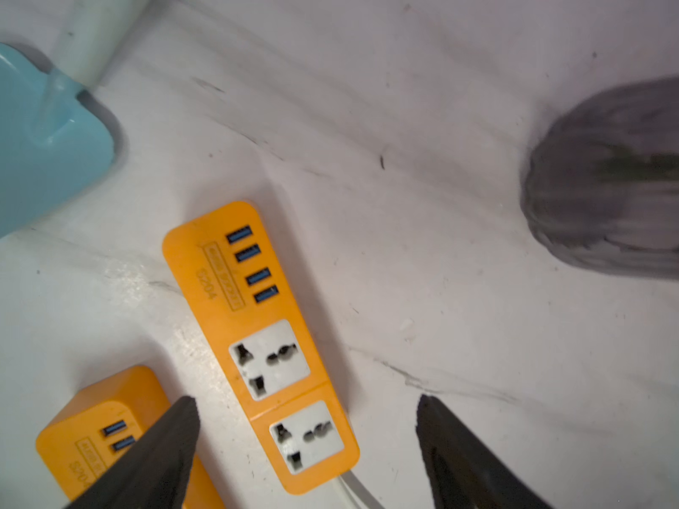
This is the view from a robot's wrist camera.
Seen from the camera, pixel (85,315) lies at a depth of 6 in.
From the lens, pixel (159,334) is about 6 in away.
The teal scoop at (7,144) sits 5 in from the camera.
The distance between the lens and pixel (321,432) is 6 in.
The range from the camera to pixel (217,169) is 6 in.
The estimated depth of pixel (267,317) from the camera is 6 in.
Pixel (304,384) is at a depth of 6 in.
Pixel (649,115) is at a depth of 6 in.
